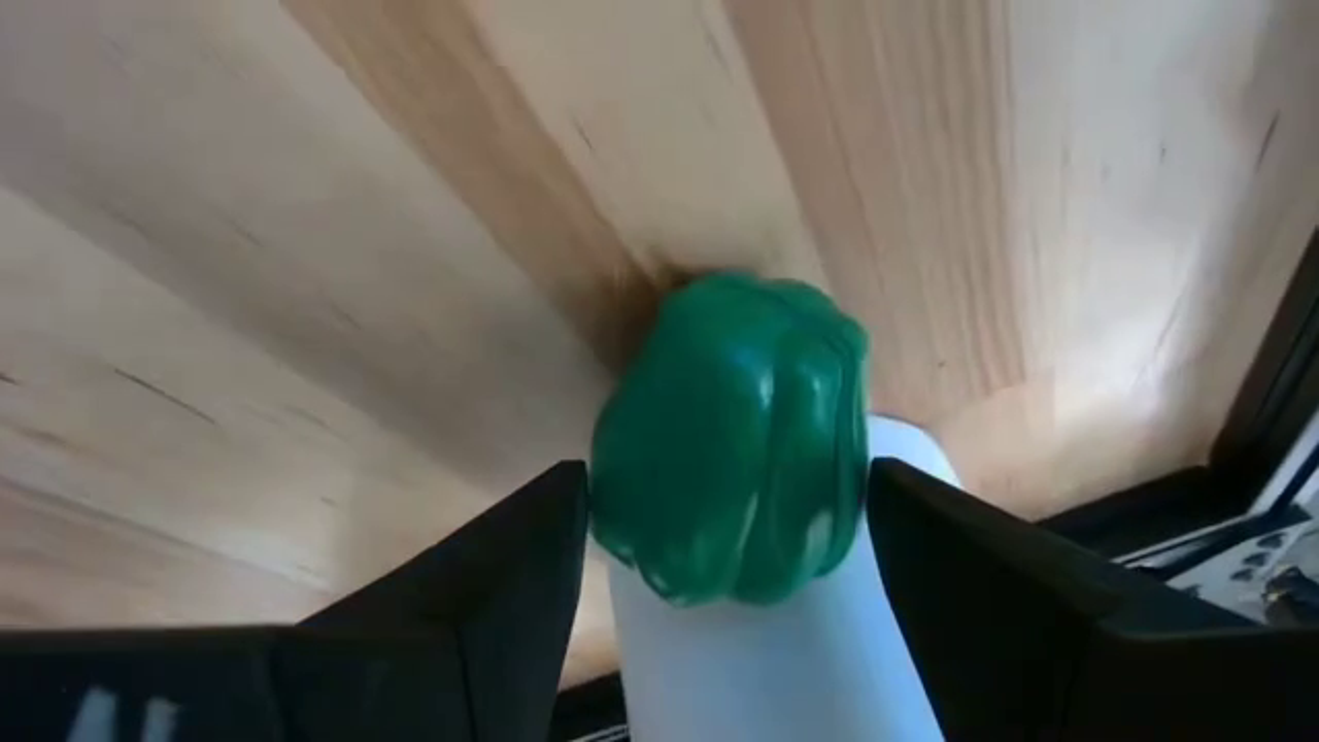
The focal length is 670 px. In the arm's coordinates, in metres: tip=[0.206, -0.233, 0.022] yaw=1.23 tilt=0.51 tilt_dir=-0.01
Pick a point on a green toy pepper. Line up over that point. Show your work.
Green toy pepper: at (730, 462)
Going straight down, the gripper lands at: (737, 487)
Gap right in the picture ≈ -0.003 m
Gap up in the picture ≈ 0.012 m
Picture right, in the arm's axes = (cos(yaw), sin(yaw)) = (cos(1.23), sin(1.23)) = (0.334, 0.942)
Picture up, in the arm's axes = (-sin(yaw), cos(yaw)) = (-0.942, 0.334)
Move = gap right × picture right + gap up × picture up = -0.003 × (0.334, 0.942) + 0.012 × (-0.942, 0.334) = (-0.012, 0.001) m
Target = tip + move = (0.206, -0.233) + (-0.012, 0.001) = (0.194, -0.232) m
Distance to move = √((-0.012)² + 0.001²) = 0.012 m
Lined up before the move (within 0.02 m)? 0.012 < 0.02, so yes
